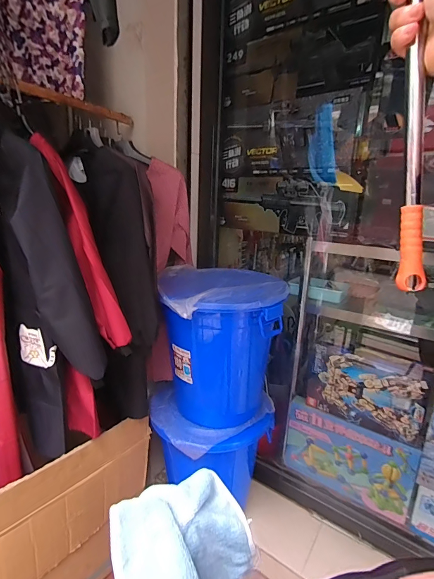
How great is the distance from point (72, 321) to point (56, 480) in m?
0.558

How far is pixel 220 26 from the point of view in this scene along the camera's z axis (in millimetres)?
1383

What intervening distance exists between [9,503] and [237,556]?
2.808ft

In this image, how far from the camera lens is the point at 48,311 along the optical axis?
852mm

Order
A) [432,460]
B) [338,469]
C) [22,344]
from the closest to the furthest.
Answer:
[22,344]
[432,460]
[338,469]

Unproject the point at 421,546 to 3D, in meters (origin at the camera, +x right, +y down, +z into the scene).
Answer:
(0.867, 1.085, 1.388)

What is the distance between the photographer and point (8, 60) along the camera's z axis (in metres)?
1.119

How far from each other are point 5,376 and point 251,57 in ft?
4.947

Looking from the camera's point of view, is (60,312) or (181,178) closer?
(60,312)

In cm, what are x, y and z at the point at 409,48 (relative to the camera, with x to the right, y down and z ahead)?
(20.3, -25.4, 34.6)

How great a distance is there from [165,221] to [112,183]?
279mm

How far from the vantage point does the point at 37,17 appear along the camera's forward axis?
3.732 feet

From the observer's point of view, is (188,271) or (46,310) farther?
(188,271)

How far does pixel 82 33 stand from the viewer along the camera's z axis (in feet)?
3.762

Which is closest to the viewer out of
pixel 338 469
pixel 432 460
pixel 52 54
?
pixel 52 54

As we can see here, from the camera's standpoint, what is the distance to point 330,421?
1492 mm

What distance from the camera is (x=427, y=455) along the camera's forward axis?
4.297ft

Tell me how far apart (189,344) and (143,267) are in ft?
1.194

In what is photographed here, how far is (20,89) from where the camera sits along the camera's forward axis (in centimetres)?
97.2

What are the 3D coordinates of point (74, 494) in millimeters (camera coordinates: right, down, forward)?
(-494, 708, 1136)

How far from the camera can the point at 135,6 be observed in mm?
1142

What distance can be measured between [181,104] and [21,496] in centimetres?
150.6

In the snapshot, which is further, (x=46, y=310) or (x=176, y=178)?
(x=176, y=178)
